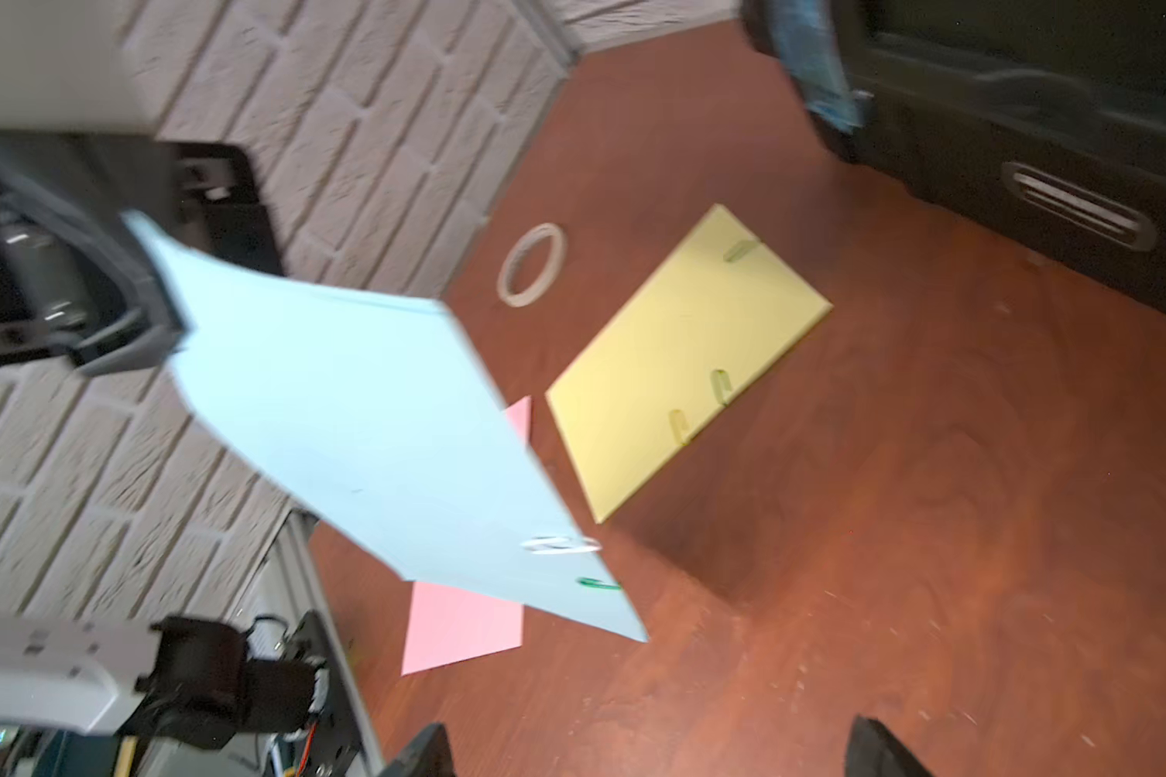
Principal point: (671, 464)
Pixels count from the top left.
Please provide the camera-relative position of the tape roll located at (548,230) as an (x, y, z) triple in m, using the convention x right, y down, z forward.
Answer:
(-0.109, -0.218, 0.542)
